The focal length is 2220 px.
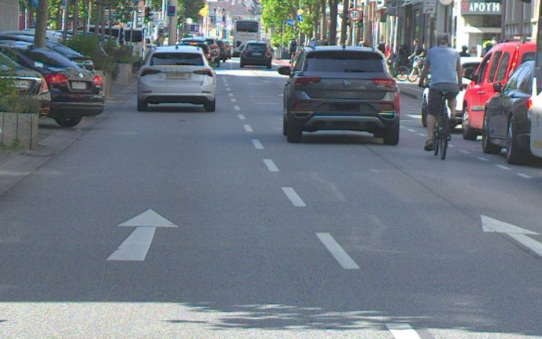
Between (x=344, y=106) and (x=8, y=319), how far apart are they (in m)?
22.1

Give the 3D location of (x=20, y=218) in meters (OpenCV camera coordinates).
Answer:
(-2.17, 0.43, 19.20)

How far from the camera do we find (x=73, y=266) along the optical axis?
15.1 m

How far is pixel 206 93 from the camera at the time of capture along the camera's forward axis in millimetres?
48649

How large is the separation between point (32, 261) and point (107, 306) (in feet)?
8.63

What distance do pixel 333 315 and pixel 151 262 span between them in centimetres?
315

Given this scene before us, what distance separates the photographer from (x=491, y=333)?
39.3ft

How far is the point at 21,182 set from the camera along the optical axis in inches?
960

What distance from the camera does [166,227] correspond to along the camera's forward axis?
61.3ft

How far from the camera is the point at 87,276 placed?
14530mm

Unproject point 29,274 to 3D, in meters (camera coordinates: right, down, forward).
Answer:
(-1.59, 0.69, 14.63)

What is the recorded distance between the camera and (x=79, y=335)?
11545 millimetres

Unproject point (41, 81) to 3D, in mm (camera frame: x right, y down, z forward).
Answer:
(-3768, -1426, 36262)

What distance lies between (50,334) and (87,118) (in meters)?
29.0

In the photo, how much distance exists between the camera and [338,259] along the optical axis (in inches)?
633

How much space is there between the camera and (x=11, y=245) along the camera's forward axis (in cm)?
1668
